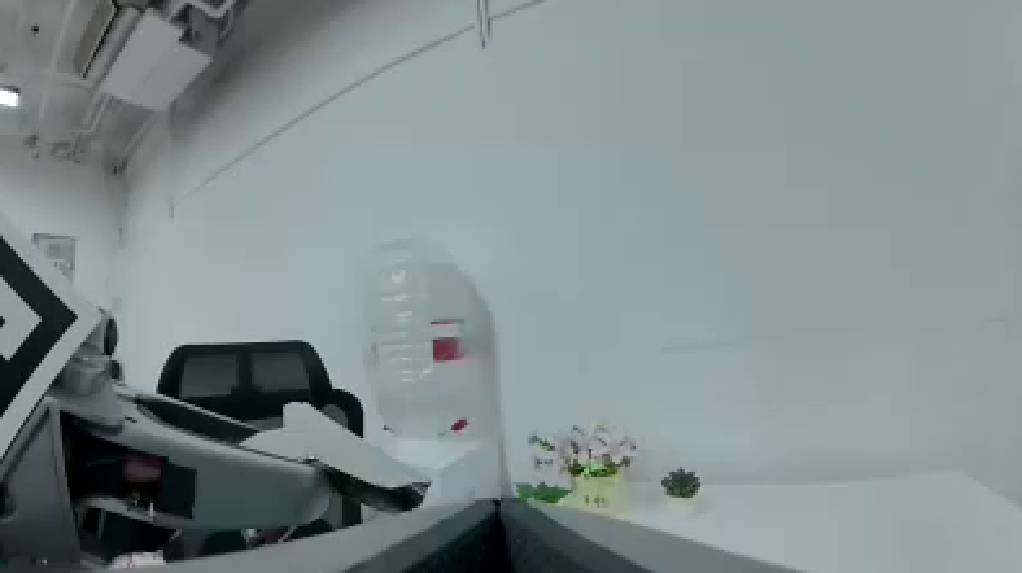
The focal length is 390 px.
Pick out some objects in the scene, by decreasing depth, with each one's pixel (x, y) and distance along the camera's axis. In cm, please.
- clear plastic water jug: [424, 356]; 92.7 cm
- black office chair: [247, 382]; 75.1 cm
- small green potted plant: [680, 488]; 63.4 cm

